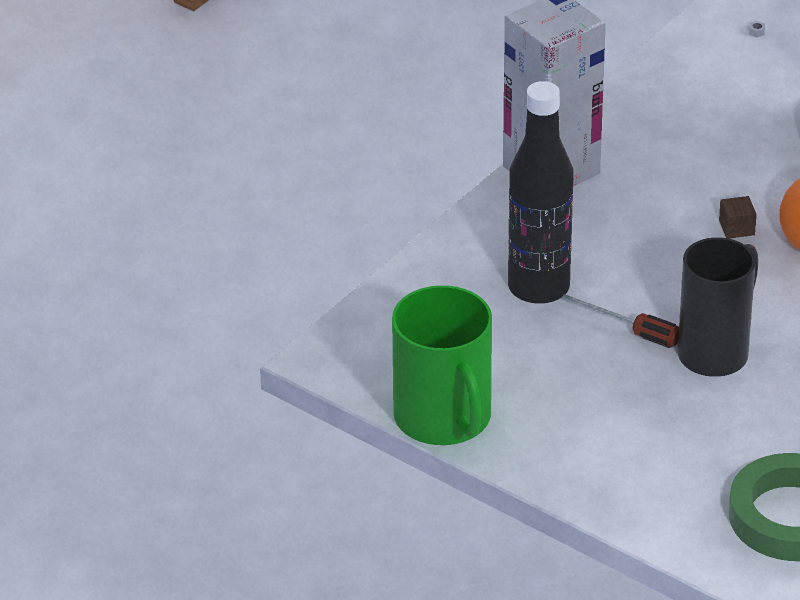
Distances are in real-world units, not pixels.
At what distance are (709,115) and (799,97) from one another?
0.099 m

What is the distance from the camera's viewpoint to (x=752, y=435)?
304.8cm

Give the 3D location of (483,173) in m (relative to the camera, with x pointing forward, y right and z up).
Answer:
(4.847, 0.121, 0.184)

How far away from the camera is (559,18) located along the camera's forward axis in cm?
323.0

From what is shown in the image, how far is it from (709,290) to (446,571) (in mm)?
1252

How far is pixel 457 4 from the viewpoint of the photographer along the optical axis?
5171mm

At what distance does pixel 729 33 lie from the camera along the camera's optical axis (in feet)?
11.570

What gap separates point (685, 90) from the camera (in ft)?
11.321

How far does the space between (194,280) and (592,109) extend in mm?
1474

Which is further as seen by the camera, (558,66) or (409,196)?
(409,196)

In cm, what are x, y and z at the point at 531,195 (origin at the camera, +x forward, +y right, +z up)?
(311.0, 12.3, 9.7)

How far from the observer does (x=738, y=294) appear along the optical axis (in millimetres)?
3051

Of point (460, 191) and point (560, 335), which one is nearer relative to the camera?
point (560, 335)

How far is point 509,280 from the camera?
3203mm

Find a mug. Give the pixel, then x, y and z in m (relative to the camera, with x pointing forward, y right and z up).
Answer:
(716, 305), at (3.054, 0.290, -0.005)

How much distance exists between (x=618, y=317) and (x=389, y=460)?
49.62 inches

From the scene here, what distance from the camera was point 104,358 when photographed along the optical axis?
14.908 ft

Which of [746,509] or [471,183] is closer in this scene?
[746,509]
